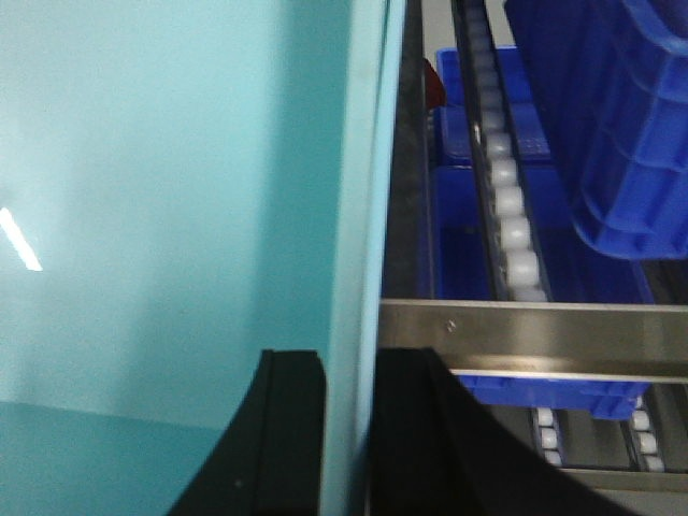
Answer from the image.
What depth does the camera see the spot at pixel [156, 352] at?
22 cm

What depth does the camera see the spot at pixel [535, 411] at?
89 cm

What depth does the camera see the spot at pixel [113, 225] at?
22 cm

